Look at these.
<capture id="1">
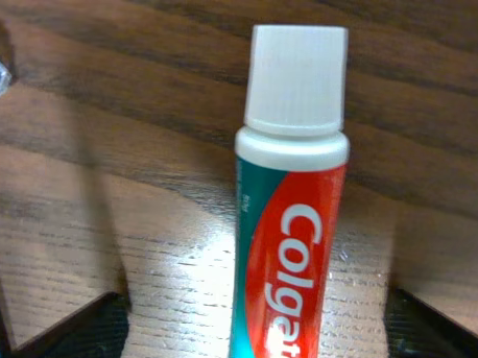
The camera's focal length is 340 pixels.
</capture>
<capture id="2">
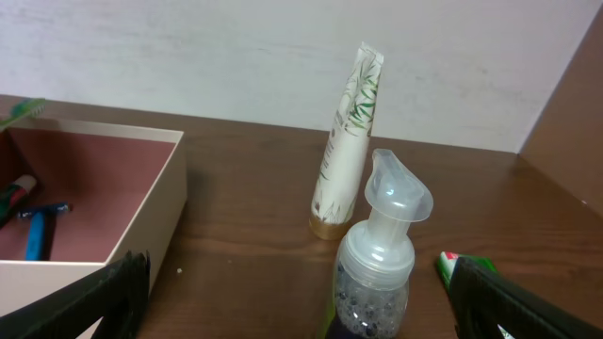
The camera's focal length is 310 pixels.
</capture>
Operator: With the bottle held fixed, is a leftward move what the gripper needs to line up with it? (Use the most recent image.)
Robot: no
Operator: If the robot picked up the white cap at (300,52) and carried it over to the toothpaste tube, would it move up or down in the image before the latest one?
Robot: down
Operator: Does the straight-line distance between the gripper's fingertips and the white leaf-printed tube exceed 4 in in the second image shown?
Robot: yes
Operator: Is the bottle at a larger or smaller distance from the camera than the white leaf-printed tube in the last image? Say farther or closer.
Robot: closer
